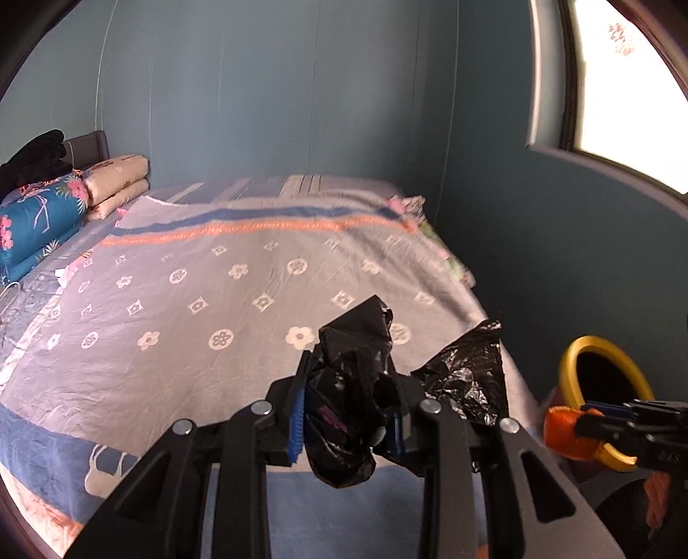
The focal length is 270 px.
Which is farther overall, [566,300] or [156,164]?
[156,164]

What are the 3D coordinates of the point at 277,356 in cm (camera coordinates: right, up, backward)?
(-10.0, -9.5, -38.0)

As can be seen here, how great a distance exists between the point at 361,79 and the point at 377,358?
1.672 meters

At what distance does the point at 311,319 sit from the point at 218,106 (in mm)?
1631

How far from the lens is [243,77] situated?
1131mm

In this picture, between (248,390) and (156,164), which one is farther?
(156,164)

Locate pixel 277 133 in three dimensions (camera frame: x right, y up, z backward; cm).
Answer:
(-40.8, 97.1, -137.2)

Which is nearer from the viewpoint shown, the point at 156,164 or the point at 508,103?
the point at 508,103

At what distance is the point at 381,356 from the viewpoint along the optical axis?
4.07 inches

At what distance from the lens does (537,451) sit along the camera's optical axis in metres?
0.050

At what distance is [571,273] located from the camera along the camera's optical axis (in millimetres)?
555

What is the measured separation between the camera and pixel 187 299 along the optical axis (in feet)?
1.519

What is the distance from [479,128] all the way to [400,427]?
1.442 m

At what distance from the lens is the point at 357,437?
3.54 inches

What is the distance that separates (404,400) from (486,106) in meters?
1.410

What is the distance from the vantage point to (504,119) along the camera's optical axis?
0.796m

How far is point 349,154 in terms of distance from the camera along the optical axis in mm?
1462

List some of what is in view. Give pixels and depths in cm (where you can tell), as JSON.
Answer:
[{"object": "peel", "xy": [567, 430]}, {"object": "yellow-rimmed bin", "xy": [576, 357]}, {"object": "crumpled black plastic bag", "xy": [356, 387], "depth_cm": 9.5}]
